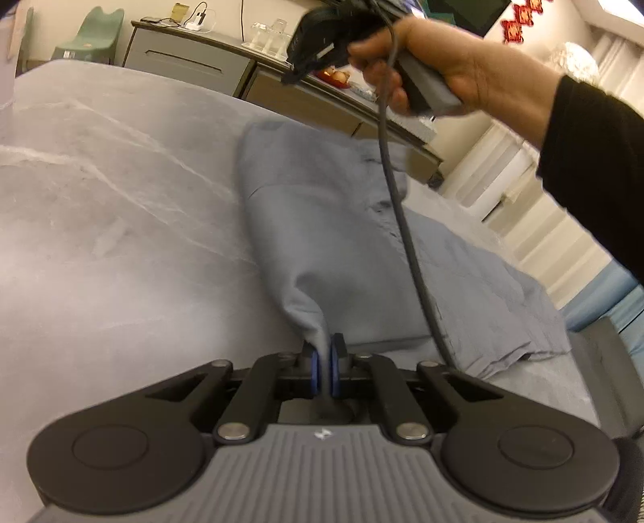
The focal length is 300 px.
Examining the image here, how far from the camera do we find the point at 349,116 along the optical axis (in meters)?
1.268

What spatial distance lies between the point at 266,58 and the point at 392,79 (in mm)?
1178

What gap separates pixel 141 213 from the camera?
18.7 cm

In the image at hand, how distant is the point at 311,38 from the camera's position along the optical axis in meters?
0.205

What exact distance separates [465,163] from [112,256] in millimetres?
2107

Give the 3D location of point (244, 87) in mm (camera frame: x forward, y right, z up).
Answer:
(1112, -375, 799)

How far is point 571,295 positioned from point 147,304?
1.966 m

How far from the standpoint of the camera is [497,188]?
1.680 meters

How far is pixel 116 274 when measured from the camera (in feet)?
0.490

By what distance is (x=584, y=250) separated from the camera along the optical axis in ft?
4.230

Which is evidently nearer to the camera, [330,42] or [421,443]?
[421,443]

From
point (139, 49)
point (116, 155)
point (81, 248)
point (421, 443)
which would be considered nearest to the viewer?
point (421, 443)

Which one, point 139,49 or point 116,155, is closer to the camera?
point 116,155

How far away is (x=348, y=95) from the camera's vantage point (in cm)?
123.8

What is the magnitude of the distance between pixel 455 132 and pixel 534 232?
862mm

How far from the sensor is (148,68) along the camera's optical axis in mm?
923

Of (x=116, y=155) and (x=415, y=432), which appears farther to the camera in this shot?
(x=116, y=155)

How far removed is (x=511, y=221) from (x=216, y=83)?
197.6 cm

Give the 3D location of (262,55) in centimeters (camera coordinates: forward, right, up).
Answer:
(105.2, -29.3, 94.3)

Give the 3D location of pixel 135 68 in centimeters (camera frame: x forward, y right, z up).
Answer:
(89.9, -87.5, 90.2)

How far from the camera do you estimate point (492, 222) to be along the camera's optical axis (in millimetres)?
1863

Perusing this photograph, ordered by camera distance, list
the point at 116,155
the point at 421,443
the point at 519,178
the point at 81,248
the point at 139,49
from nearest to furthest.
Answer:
the point at 421,443
the point at 81,248
the point at 116,155
the point at 139,49
the point at 519,178

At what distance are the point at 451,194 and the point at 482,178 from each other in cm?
24.8
